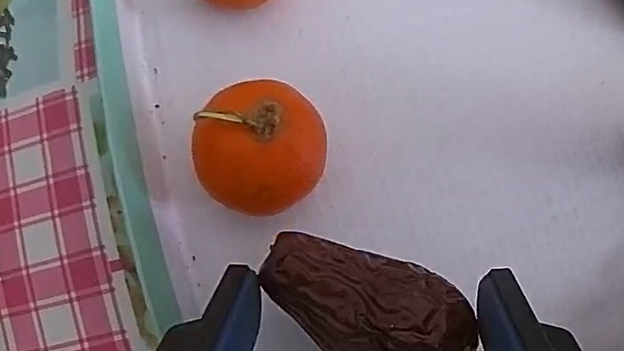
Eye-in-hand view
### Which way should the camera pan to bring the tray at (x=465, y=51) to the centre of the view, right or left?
right

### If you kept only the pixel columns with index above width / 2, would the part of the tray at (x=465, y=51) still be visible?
yes

